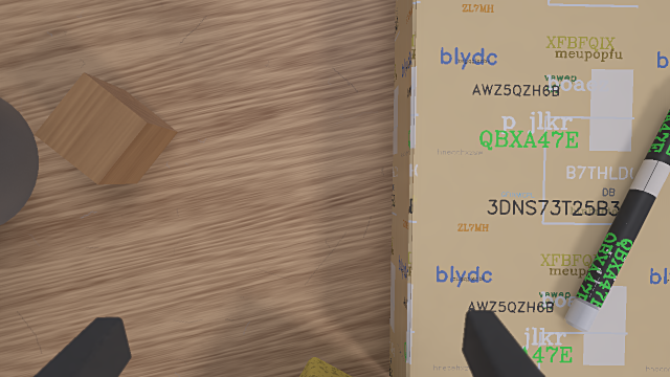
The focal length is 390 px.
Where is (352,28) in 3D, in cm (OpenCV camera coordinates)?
(0.7, -6.7, 16.3)

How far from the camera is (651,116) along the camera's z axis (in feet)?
0.425

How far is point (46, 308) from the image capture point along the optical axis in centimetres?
16.4

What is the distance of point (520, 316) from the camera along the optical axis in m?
0.130

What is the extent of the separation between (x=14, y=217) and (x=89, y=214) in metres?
0.031

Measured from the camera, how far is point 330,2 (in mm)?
163

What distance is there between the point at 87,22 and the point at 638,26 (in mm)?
205

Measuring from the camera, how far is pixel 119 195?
16.3cm

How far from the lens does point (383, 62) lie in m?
0.163

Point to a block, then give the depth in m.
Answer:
[106,132], 0.135 m

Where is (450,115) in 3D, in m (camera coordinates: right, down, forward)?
(0.038, -0.024, 0.128)

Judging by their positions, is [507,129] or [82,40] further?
[82,40]

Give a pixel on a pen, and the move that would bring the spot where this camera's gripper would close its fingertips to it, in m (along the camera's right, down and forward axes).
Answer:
(622, 231), offset (0.100, -0.018, 0.040)

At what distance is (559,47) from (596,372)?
0.358 ft

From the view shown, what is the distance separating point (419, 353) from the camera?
0.130 metres

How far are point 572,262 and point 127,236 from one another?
17.0 centimetres

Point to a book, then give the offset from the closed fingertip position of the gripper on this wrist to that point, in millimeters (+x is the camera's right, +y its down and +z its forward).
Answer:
[527, 180], offset (72, -34, 46)

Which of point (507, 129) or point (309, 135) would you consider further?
point (309, 135)

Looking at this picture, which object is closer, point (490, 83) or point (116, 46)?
point (490, 83)

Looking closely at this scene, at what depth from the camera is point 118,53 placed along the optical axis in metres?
0.162
